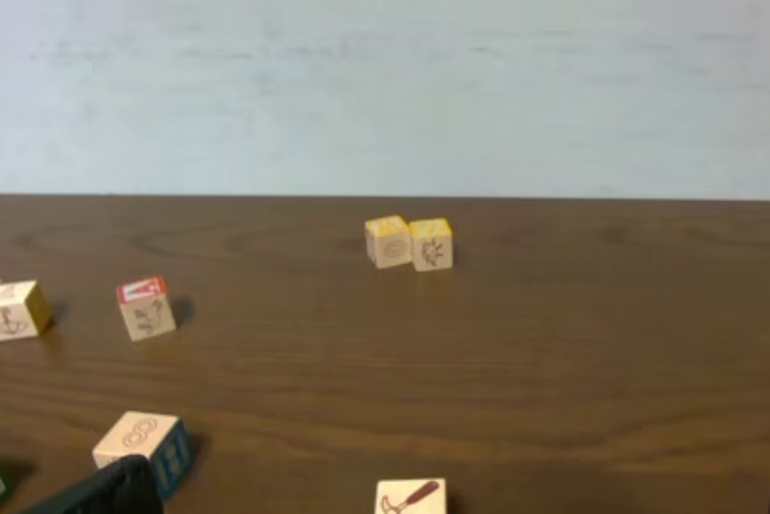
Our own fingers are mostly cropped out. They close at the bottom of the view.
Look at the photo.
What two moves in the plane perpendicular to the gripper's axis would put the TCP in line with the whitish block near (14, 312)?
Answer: left by 29.4 cm, down by 11.8 cm
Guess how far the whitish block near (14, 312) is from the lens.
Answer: 40.9 cm
